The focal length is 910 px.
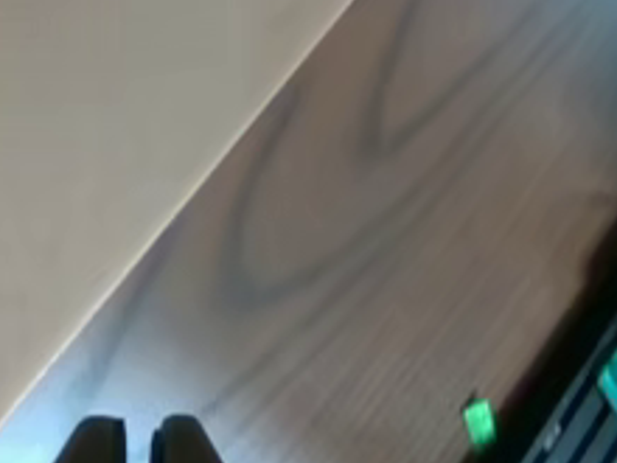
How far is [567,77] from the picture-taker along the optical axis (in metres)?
0.511

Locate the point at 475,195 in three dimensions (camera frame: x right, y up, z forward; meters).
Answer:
(0.079, 0.019, 0.472)

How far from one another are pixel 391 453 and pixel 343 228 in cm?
10.8

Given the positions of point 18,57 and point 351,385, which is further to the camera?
point 351,385

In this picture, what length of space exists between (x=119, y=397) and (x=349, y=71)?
0.578ft

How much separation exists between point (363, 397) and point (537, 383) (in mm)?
115

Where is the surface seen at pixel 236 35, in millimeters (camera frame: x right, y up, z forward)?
(-17, 47, 216)

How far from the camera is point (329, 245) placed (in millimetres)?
417

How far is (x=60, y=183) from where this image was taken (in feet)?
0.646

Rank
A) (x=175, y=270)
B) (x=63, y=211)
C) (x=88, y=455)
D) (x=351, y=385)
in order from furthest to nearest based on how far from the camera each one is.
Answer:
(x=351, y=385) → (x=175, y=270) → (x=63, y=211) → (x=88, y=455)

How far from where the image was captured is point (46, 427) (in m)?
0.337

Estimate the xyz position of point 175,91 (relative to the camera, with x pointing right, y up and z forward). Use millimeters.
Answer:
(-31, 32, 209)

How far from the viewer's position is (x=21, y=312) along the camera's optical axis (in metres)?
0.188

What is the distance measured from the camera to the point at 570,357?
505 mm

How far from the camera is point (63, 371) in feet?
1.115

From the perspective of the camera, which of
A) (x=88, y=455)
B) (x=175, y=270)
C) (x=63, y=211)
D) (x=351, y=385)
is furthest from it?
(x=351, y=385)

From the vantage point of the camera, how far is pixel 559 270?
51.3cm

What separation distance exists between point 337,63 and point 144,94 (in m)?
0.218

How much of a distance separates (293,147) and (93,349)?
124 millimetres

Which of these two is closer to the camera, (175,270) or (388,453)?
(175,270)

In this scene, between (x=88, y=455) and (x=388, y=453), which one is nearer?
(x=88, y=455)

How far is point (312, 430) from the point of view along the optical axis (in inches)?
16.40

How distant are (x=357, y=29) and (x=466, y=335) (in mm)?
160
